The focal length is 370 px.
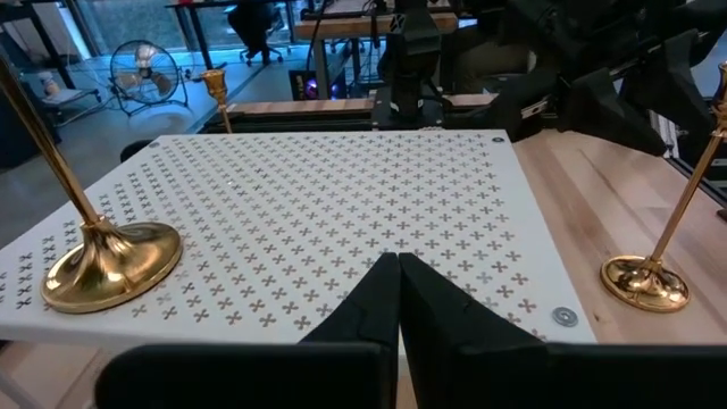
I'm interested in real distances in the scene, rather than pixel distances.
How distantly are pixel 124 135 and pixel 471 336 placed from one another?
3740 mm

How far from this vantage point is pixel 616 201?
485mm

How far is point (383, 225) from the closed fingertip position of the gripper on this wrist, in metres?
0.119

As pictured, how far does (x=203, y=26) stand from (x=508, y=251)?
4.911 metres

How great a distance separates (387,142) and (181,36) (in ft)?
15.499

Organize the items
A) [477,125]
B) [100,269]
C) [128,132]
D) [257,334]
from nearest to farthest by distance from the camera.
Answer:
[257,334] → [100,269] → [477,125] → [128,132]

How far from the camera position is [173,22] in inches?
158.67

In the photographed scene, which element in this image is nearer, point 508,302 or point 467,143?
point 508,302

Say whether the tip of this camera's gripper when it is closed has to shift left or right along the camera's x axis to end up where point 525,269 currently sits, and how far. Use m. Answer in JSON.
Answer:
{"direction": "right", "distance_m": 0.071}

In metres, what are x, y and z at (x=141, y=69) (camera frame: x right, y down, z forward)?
(-2.150, -1.324, 3.481)

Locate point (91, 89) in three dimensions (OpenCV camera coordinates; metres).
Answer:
(-2.791, -1.211, 3.693)

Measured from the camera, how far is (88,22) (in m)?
3.993

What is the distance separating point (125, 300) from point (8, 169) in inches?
150.09

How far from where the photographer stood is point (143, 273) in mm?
195

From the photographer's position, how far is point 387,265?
9.6cm

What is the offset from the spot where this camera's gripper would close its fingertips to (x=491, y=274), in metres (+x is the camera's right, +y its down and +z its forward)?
(0.053, 0.014, 0.076)

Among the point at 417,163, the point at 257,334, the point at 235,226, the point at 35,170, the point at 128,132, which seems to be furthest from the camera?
the point at 128,132

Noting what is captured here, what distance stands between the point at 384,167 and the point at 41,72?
4764 mm

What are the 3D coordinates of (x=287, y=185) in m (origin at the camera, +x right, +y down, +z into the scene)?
(-0.059, -0.017, 0.278)

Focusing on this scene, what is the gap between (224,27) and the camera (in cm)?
419.6

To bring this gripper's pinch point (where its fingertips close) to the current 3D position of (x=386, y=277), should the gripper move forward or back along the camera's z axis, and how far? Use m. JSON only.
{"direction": "back", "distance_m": 0.023}

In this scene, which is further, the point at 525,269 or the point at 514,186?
the point at 514,186

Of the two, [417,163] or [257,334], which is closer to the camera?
[257,334]

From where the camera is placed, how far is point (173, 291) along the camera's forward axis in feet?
0.631

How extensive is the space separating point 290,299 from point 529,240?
0.134m

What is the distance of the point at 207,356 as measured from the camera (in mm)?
35

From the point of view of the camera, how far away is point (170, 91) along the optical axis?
3.580 metres
